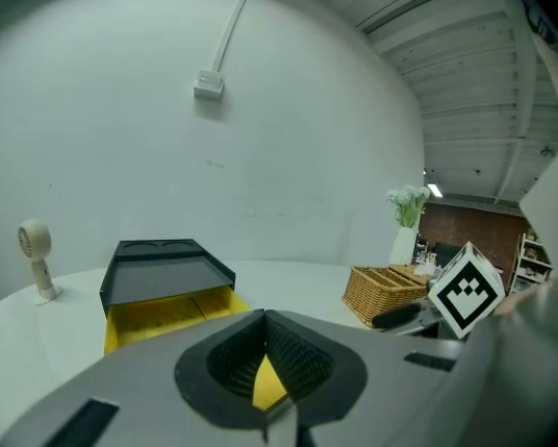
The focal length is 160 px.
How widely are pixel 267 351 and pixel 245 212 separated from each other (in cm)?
47.7

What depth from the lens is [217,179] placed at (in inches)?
18.89

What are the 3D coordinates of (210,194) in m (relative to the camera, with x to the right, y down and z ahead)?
(-0.219, -0.096, 0.476)

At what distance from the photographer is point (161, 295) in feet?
0.585

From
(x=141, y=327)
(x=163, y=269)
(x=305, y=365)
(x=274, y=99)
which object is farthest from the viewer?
(x=274, y=99)

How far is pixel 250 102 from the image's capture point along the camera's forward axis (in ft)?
1.610

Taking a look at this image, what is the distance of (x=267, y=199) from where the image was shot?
56.9cm

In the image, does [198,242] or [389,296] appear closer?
[389,296]

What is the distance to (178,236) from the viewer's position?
0.442m

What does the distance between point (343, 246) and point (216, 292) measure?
2.243ft

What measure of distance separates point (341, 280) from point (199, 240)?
50.0cm

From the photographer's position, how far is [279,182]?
0.583 metres

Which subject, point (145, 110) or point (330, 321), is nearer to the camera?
point (330, 321)

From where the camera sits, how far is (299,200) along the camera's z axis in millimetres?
632

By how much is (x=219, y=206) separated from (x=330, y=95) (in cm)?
75.3

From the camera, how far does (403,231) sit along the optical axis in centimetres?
47.5

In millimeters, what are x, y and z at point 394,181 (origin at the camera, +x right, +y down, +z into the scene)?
(814, -297, 982)

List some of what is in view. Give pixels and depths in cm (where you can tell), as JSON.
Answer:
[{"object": "small white fan", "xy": [35, 259]}, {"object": "wicker basket", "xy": [386, 288], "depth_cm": 26.1}, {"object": "yellow drawer", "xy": [161, 317], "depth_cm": 19.1}, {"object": "box", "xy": [163, 266], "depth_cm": 26.5}]
